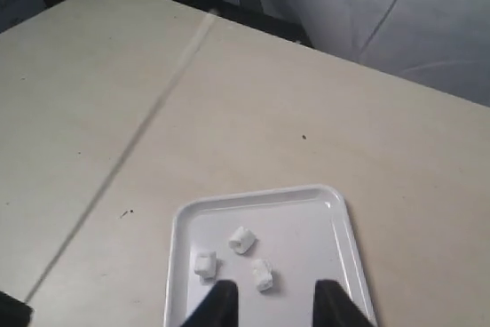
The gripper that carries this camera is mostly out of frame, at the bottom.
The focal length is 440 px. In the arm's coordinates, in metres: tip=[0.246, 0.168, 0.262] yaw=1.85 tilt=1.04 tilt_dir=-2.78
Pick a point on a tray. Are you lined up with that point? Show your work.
Tray: pixel (300, 224)
Going straight down, the gripper lands: below the image
Gap right in the image ≈ -0.008 m
Gap up in the image ≈ 0.226 m
Image right, in the arm's axes = (cos(yaw), sin(yaw)) = (cos(1.85), sin(1.85)) = (-0.276, 0.961)
Image up, in the arm's axes = (-sin(yaw), cos(yaw)) = (-0.961, -0.276)
Move = gap right × image right + gap up × image up = -0.008 × (-0.276, 0.961) + 0.226 × (-0.961, -0.276) = (-0.215, -0.070) m
New position = tip + move = (0.246, 0.168) + (-0.215, -0.070) = (0.031, 0.098) m
Distance to move = √((-0.215)² + (-0.070)²) = 0.226 m
Lined up (within 0.02 m)? 0.226 ≥ 0.02, so no
